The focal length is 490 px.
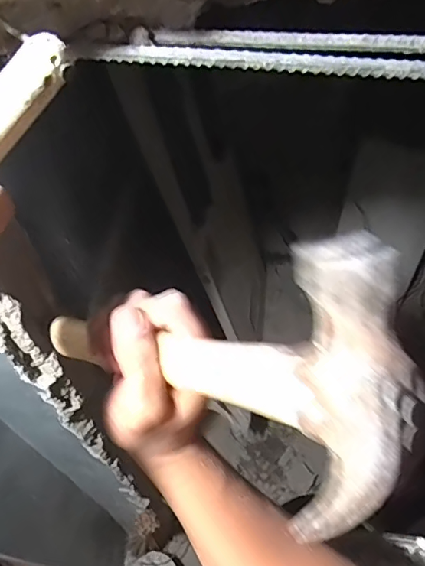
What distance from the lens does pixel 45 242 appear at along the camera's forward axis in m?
1.373

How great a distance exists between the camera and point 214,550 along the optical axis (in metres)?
0.322

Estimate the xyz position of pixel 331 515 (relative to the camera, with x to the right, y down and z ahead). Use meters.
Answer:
(0.049, 0.095, 0.196)

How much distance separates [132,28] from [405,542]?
53.5cm

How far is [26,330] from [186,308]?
1.220 ft

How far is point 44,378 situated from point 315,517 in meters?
0.560

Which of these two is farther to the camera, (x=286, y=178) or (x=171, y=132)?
(x=286, y=178)

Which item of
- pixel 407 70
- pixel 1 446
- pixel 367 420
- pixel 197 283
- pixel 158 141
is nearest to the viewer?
pixel 367 420

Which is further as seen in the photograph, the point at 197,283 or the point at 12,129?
the point at 197,283

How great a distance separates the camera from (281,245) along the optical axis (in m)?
2.711

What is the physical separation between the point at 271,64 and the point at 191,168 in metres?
1.157

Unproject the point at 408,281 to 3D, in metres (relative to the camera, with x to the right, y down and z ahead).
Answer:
(1.044, -0.009, 2.591)

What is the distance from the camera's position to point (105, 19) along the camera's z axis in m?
0.310

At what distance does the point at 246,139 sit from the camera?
213.3 centimetres

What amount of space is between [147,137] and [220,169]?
1.866 ft

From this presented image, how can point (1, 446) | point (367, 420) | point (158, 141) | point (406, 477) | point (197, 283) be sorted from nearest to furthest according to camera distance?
point (367, 420) < point (1, 446) < point (158, 141) < point (197, 283) < point (406, 477)

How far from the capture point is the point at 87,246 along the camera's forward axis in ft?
4.608

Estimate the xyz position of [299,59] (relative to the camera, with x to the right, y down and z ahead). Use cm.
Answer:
(5.3, -13.6, 29.9)

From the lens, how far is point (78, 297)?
1.449 metres

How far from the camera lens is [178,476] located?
0.322m

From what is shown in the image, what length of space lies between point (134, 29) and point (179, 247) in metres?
1.193

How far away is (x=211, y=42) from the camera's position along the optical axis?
316mm

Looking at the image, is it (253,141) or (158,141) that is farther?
(253,141)
